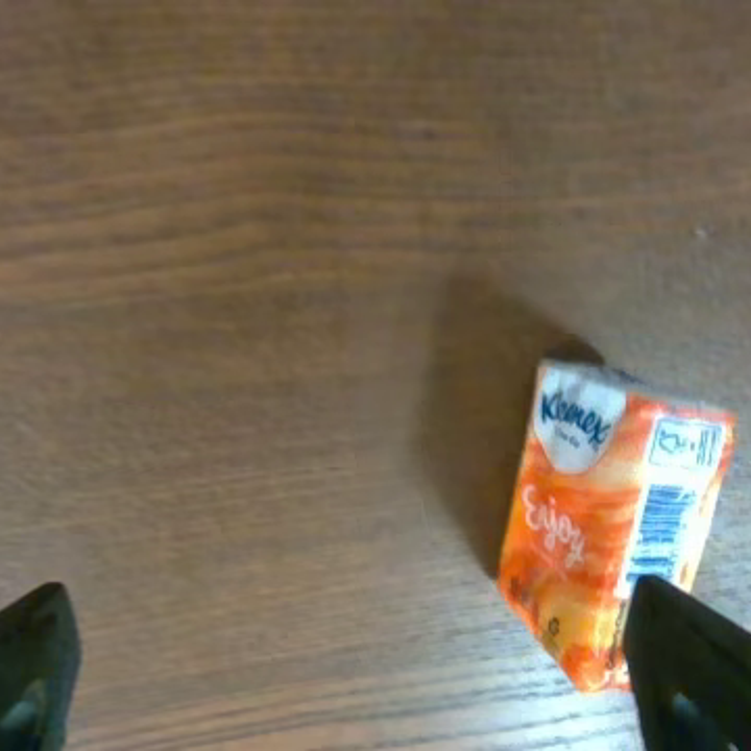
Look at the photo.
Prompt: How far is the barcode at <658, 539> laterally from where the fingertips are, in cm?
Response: Right by 7.2 centimeters

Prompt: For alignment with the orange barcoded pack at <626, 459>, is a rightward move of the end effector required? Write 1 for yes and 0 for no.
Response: 1

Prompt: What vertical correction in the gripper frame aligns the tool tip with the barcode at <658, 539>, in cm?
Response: Down by 3.3 centimeters

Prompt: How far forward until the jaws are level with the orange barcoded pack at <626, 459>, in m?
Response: 0.061 meters

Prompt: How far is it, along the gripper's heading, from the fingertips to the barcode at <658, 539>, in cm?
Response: 5.6 centimeters

